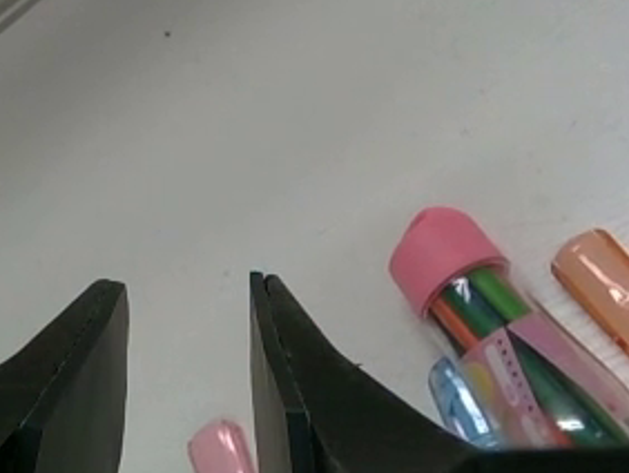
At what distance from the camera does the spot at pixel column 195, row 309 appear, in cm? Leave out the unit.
46.0
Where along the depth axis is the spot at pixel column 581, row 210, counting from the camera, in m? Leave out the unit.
0.376
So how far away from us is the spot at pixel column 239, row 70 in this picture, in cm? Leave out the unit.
50.0
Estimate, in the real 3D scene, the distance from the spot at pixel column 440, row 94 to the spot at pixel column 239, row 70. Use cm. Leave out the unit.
12.8
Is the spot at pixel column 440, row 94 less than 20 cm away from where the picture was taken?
No.
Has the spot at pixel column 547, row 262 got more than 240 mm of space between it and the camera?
Yes.
